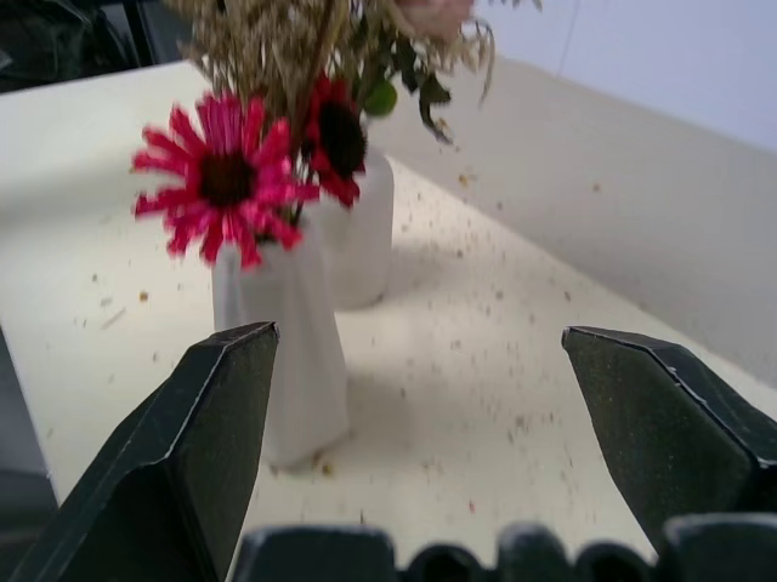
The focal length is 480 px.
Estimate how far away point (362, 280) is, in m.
0.34
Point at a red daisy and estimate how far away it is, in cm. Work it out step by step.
Location: (236, 172)
Edges: (157, 213), (288, 151)
Span in pixels = √((288 - 157)² + (213 - 151)²) = 145 px
Physical span ≈ 4.4 cm
Distance = focal length × physical span / span in pixels = 480 × 4.4 / 145 = 14.6 cm
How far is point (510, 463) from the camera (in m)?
0.28
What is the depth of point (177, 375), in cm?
7.0
